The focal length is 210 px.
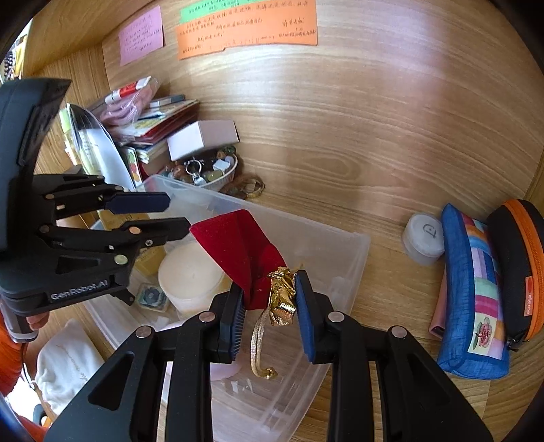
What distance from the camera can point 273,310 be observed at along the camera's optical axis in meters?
0.10

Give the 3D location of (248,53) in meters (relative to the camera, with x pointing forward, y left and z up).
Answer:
(0.191, 0.025, 0.211)

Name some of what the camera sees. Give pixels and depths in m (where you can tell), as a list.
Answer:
- dangling gold cord (254, 346)
- clear plastic storage bin (354, 252)
- round cream candle (190, 275): 0.138 m
- red velvet drawstring pouch (243, 252): 0.115 m

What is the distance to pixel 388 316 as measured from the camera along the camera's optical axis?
0.17m

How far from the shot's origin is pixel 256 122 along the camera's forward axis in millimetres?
258

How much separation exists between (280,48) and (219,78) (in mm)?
98

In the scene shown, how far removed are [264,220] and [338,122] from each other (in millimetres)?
146

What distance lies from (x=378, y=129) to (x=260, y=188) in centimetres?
18.6

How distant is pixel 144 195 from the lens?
14.9 centimetres

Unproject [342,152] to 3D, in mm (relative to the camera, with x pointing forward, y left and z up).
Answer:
(233, -91, 90)

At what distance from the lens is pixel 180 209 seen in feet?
0.90

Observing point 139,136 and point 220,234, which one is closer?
point 220,234

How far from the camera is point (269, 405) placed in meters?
0.12

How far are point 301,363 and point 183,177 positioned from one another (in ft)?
0.82

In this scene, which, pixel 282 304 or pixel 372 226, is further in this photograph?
pixel 372 226

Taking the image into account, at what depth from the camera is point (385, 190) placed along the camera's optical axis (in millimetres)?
236

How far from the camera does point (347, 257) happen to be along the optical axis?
16.2 centimetres

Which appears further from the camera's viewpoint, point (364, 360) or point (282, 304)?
point (282, 304)
